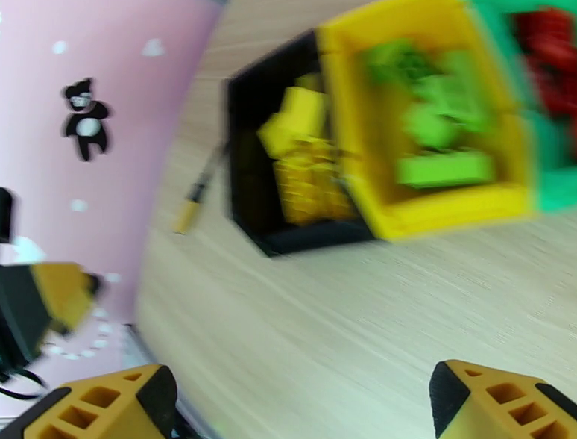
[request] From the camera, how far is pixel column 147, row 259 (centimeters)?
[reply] 53.2
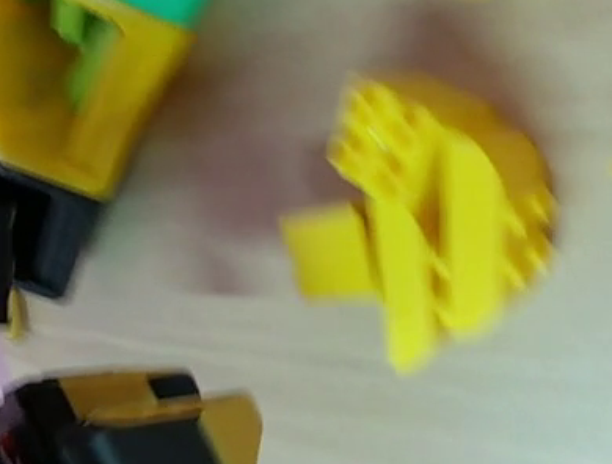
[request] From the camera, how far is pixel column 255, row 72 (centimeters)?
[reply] 28.4
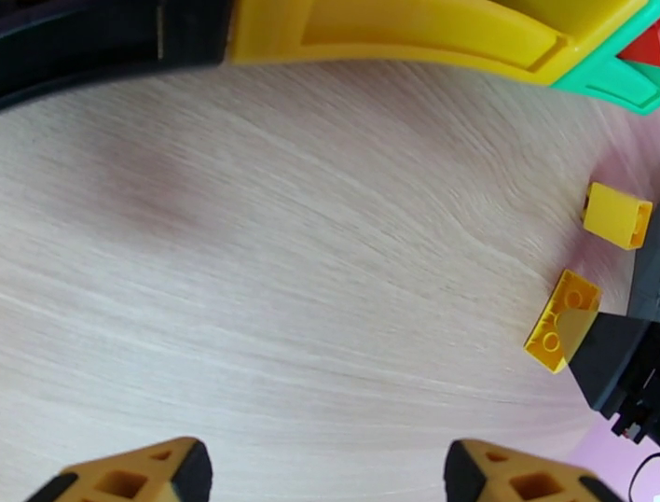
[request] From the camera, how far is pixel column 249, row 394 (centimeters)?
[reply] 16.2
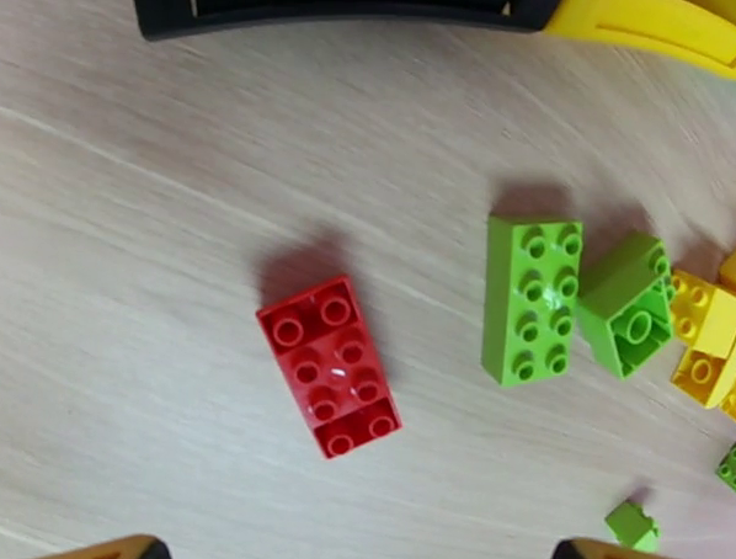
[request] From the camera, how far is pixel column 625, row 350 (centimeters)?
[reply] 18.5
